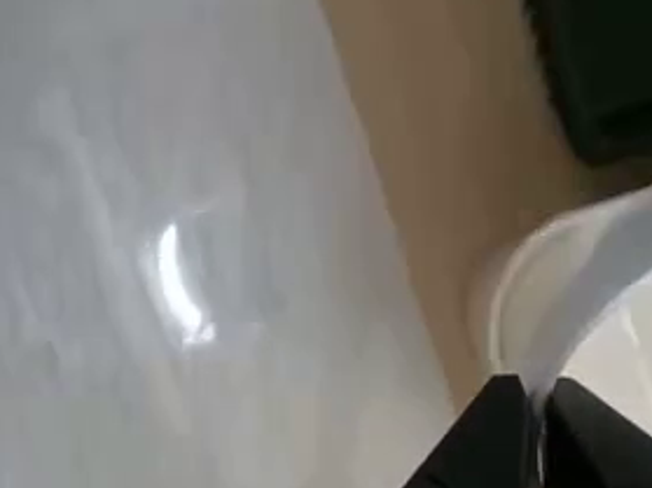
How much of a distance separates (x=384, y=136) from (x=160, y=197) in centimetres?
18.1

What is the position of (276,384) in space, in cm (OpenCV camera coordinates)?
(-2.3, 7.0, 38.7)

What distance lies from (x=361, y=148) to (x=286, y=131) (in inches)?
6.12

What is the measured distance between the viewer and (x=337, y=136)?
0.388 meters

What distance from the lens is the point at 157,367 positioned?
1.270 ft

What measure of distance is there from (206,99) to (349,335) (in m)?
0.134

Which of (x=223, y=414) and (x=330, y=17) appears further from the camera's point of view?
(x=223, y=414)

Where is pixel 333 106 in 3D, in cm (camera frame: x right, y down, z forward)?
(0.6, -6.8, 38.8)

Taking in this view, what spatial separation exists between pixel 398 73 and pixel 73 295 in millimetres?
220

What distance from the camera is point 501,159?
0.766ft

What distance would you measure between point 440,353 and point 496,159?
2.48 inches

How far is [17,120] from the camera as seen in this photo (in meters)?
0.390

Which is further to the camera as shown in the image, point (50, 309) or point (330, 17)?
point (50, 309)

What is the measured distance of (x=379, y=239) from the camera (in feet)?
1.272

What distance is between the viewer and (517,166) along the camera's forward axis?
0.765ft

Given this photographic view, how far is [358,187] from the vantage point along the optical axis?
1.272 ft

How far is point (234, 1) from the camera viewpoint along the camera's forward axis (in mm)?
390

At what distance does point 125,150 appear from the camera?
1.276 feet

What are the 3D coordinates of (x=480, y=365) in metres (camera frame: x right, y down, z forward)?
(0.048, 0.038, 0.232)

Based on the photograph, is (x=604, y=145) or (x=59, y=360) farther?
(x=59, y=360)

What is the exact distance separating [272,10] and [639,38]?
0.677 ft
